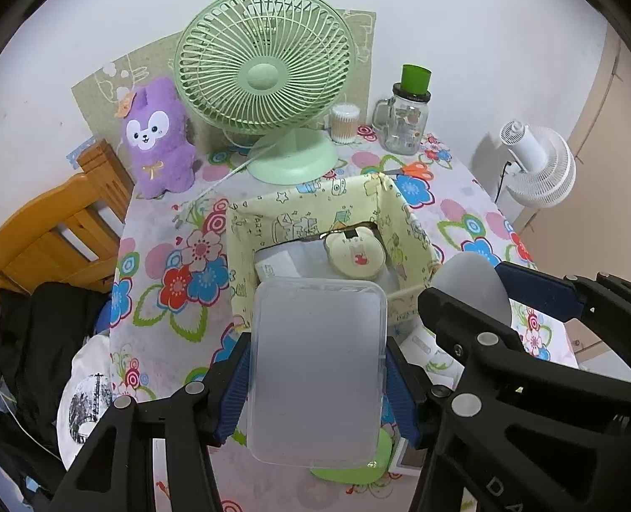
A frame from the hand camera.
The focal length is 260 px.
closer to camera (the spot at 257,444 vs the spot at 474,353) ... The spot at 474,353
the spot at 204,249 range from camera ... 362 mm
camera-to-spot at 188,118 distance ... 420 mm
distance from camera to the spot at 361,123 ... 550 mm
